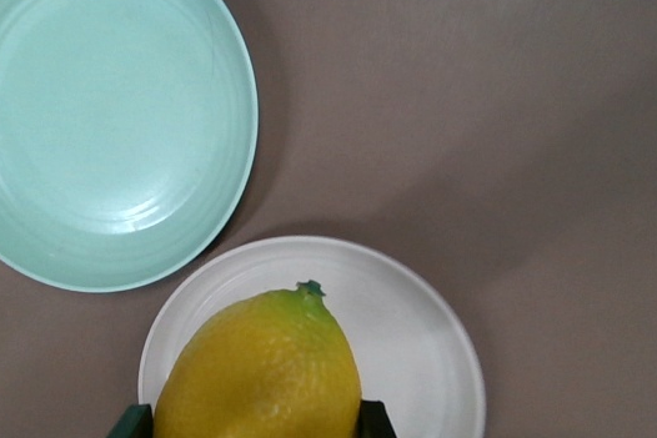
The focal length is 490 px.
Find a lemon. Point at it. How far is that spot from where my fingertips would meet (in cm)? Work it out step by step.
Where the fingertips would meet: pixel (256, 418), depth ~ 16.4 cm
Lemon: pixel (256, 417), depth ~ 12.3 cm
Forward = object depth - fingertip depth = 12.3 - 16.4 = -4.1 cm
Right of the fingertips ~ 0.3 cm
Down from the fingertips ~ -1.5 cm
Straight-line distance = sqrt(forward**2 + right**2 + down**2) = sqrt((-4.1)**2 + 0.3**2 + (-1.5)**2) = 4.4 cm
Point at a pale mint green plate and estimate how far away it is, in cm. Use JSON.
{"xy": [86, 110], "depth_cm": 27.4}
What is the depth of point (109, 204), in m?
0.278
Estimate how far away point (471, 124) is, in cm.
24.7
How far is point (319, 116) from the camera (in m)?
0.258
